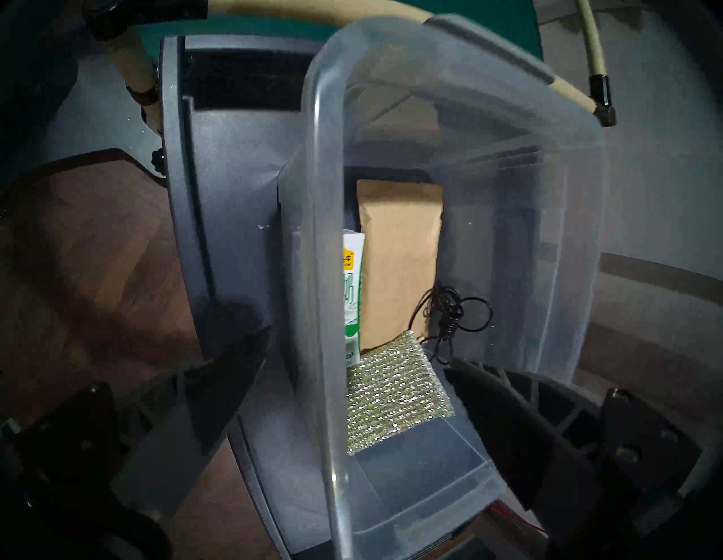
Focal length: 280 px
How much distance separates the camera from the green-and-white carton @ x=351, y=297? 240 mm.
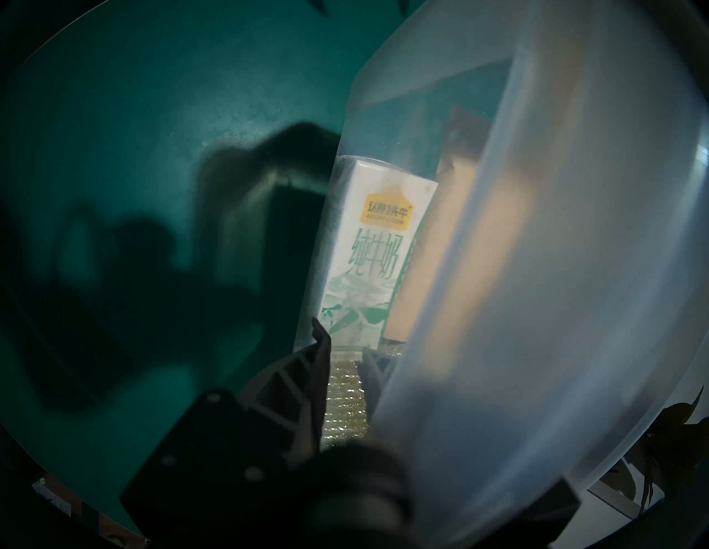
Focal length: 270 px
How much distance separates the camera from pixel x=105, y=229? 174 mm.
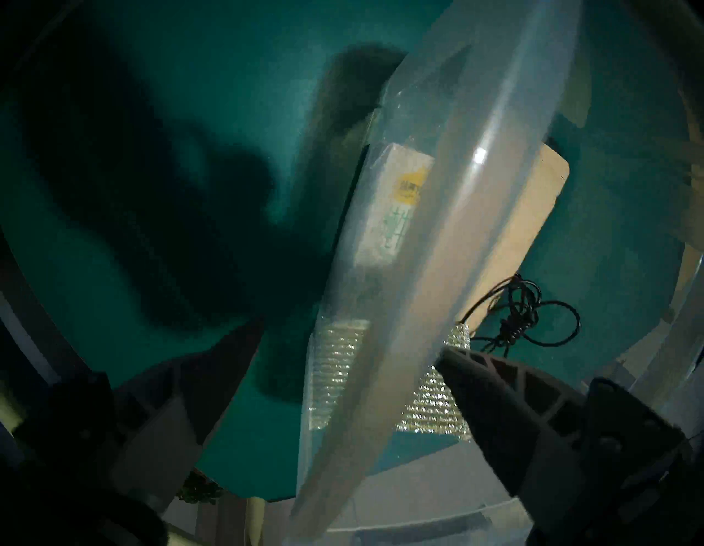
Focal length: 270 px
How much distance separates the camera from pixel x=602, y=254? 254 mm.
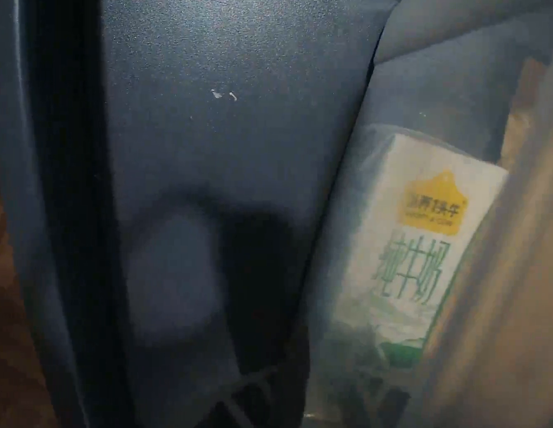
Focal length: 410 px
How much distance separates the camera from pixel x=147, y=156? 173 mm.
